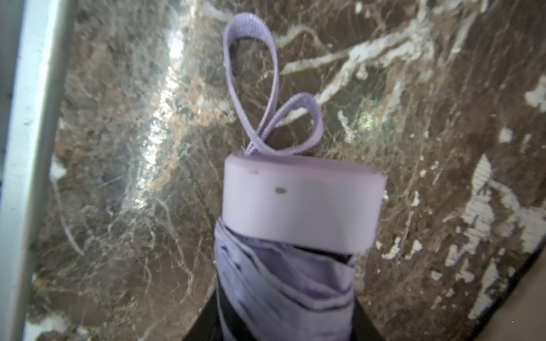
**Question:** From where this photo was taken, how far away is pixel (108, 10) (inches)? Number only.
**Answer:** 2.6

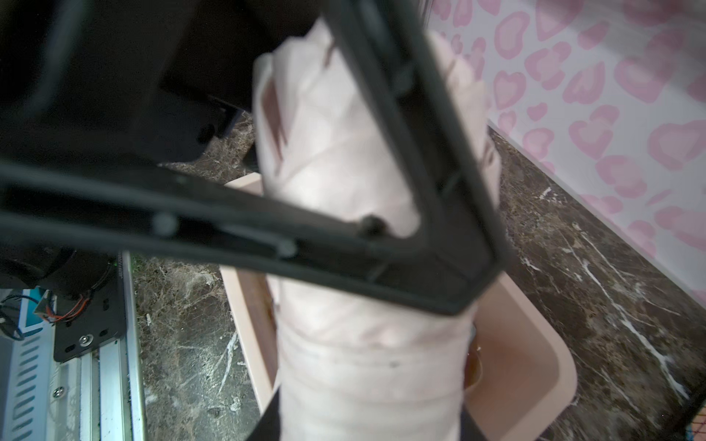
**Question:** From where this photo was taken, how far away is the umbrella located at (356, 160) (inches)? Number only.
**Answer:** 1.8

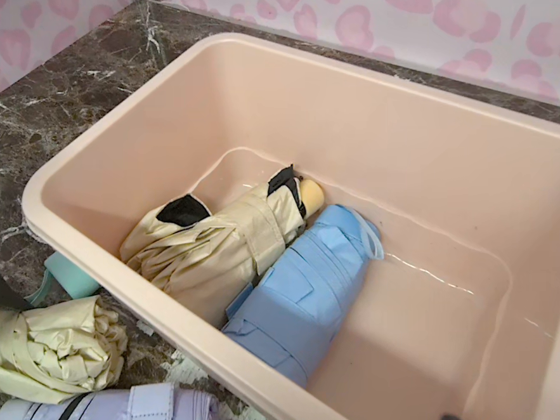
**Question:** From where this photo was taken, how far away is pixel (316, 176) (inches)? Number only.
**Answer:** 15.2

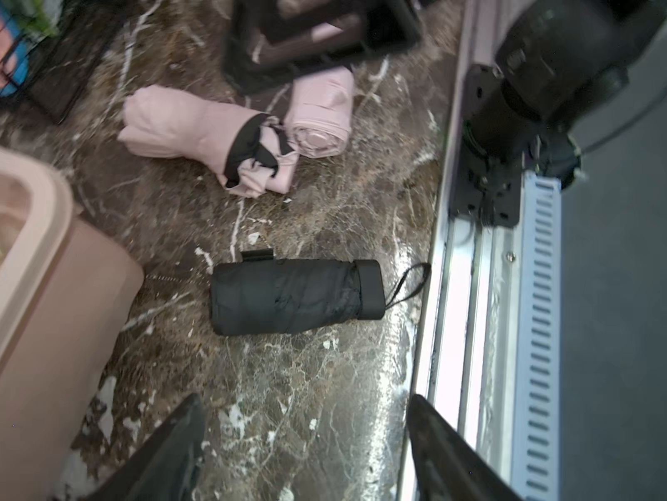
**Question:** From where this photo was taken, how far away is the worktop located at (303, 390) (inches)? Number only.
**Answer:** 10.0

